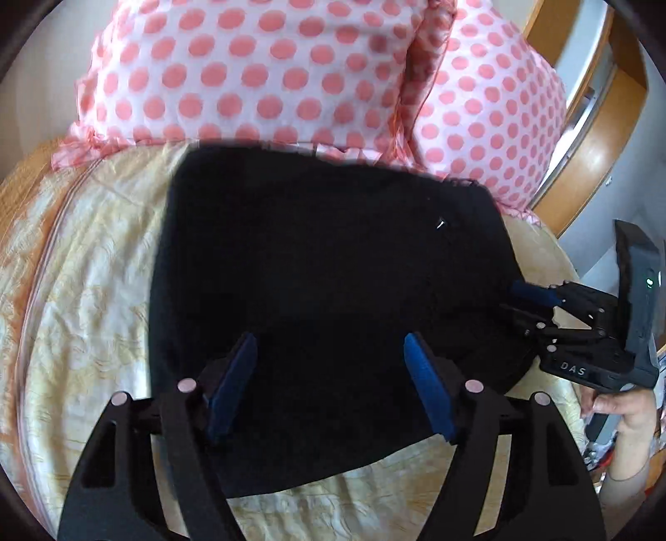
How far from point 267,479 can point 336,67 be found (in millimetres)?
359

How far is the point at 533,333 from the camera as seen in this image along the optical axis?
15.1 centimetres

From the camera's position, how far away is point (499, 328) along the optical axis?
17.3 centimetres

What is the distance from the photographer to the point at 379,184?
0.219m

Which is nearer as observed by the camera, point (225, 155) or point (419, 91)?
point (225, 155)

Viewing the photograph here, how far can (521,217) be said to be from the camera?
0.452m

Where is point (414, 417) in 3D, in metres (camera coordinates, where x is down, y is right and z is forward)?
(0.082, 0.047, 0.122)

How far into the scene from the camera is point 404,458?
0.115 m

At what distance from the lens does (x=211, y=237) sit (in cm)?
12.7

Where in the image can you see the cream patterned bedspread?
(83, 291)

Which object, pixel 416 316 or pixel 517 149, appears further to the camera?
pixel 517 149

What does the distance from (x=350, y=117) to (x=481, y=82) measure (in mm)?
234

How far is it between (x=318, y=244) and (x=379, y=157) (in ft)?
0.693

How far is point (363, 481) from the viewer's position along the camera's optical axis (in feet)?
0.333

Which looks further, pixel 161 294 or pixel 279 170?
pixel 279 170

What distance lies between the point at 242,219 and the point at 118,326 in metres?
0.103

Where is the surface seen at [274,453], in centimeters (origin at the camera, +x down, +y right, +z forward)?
(8.2, -2.6, 9.2)

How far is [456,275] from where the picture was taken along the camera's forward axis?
0.603 ft
